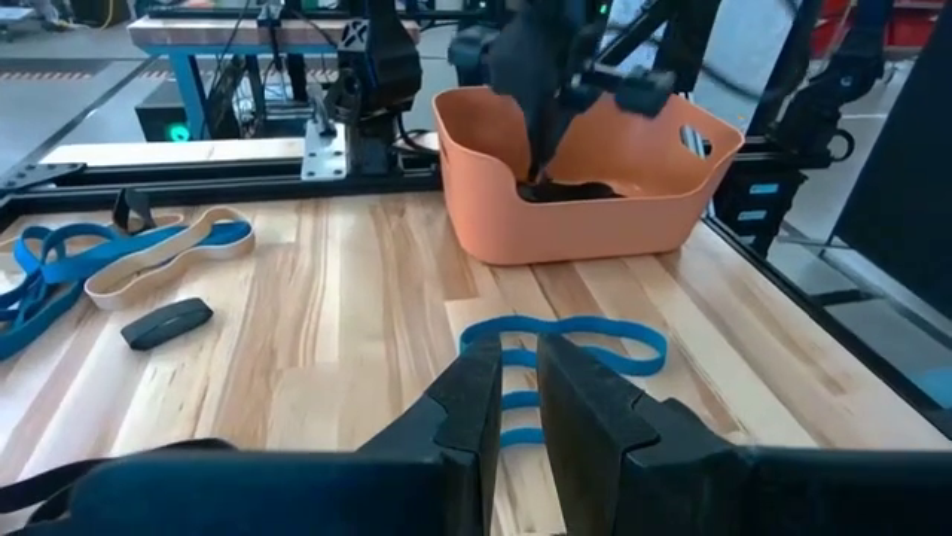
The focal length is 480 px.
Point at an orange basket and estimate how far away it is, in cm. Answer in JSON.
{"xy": [622, 149], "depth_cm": 57.1}
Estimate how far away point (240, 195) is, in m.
0.53
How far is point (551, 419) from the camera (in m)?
0.09
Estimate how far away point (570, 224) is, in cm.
43.0
